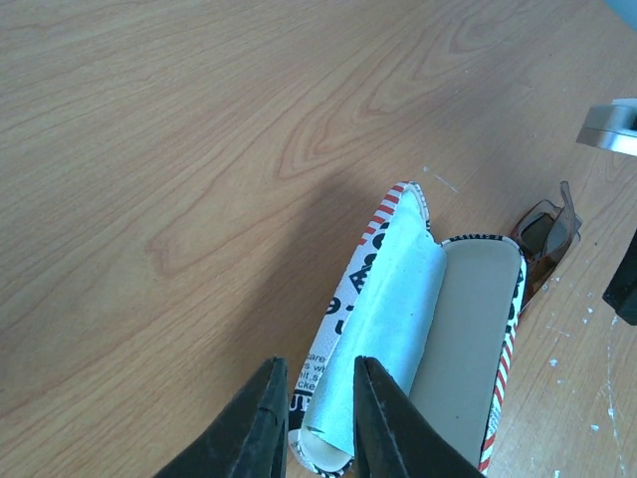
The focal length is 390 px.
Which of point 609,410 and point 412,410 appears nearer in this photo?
point 412,410

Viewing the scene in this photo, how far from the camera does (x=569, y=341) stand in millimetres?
276

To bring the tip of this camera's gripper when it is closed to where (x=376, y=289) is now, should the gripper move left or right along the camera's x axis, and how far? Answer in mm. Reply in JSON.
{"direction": "right", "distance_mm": 30}

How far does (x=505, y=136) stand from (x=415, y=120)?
0.307ft

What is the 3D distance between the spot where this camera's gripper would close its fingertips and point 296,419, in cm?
6.8

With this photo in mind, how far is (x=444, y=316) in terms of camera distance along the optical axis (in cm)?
22.6

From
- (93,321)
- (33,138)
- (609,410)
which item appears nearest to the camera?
(93,321)

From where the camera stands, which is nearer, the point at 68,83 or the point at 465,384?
the point at 465,384

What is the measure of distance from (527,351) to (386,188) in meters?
0.145

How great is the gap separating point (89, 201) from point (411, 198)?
17.3 centimetres

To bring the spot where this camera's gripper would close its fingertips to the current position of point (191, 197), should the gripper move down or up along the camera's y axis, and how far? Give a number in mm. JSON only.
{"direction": "up", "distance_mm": 59}

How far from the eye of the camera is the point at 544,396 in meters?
0.250

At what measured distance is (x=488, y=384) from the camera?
183 mm

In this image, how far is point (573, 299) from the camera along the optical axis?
0.294 meters

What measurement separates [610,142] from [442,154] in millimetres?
119

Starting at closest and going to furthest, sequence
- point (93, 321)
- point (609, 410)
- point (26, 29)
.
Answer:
point (93, 321) < point (26, 29) < point (609, 410)

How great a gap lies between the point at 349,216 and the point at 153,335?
0.443 feet

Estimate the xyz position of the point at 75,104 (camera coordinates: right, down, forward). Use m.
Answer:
(-0.137, -0.078, 0.220)

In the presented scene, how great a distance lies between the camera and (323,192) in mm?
254

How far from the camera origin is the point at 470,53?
0.377 metres

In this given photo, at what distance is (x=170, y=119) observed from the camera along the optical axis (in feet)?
0.777

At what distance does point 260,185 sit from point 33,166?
0.391 ft

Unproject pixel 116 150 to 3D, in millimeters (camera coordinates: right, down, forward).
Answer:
(-111, -50, 217)

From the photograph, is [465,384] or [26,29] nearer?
[465,384]

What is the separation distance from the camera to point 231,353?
0.196m

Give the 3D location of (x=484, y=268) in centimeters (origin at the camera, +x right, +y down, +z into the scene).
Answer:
(9.9, 1.6, 22.8)

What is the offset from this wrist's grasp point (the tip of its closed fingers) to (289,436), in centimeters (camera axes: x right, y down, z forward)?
(-1.2, 4.3, 5.8)
